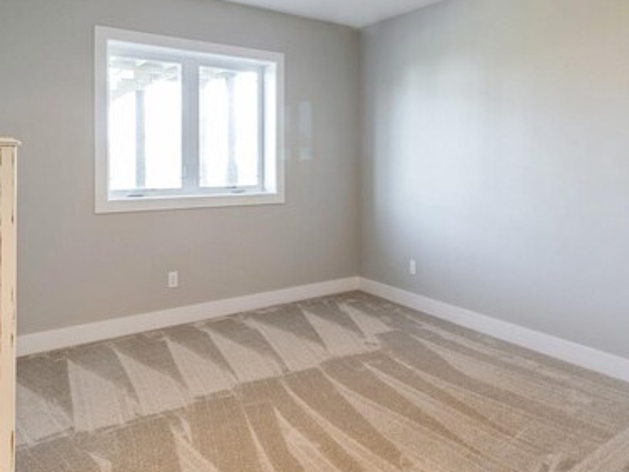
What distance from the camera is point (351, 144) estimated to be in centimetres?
497

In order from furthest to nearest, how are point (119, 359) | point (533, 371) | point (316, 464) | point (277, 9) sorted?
1. point (277, 9)
2. point (119, 359)
3. point (533, 371)
4. point (316, 464)

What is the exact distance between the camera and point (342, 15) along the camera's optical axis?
4433 mm

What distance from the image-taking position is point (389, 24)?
14.5 ft

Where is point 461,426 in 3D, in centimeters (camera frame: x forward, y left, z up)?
(256, -72, -91)

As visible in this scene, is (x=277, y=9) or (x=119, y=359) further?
(x=277, y=9)

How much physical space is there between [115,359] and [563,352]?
2.86 m

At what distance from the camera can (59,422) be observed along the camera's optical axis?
288cm

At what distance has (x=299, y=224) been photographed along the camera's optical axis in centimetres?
480

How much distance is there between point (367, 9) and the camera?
4181mm

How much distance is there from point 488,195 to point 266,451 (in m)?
2.24

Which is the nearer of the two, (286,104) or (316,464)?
(316,464)

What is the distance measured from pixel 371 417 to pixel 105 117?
2.75 m

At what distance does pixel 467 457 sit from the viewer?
2.30 metres

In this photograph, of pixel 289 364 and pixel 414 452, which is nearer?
pixel 414 452

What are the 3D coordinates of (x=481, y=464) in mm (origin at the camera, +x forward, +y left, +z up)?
(2245, -717, -962)

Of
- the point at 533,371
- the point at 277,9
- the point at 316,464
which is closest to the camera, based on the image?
the point at 316,464

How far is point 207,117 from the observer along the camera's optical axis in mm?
4461

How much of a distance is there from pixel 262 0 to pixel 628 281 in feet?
11.1

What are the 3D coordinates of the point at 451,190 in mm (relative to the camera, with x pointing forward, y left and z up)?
(3989, -1087, 356)

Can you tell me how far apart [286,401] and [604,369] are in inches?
74.0

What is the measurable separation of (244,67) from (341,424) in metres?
3.12

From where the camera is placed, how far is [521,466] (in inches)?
86.9
